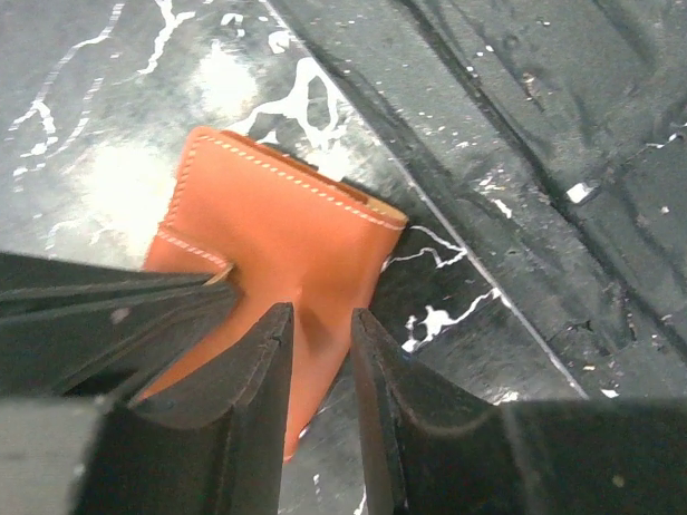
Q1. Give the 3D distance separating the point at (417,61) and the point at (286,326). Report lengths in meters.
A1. 0.099

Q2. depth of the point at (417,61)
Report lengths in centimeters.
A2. 16.3

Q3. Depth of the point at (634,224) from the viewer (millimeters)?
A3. 156

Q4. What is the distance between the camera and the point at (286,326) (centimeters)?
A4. 12.9

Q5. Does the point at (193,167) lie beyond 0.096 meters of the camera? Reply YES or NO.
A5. YES

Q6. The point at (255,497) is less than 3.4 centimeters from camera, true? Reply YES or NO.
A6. NO

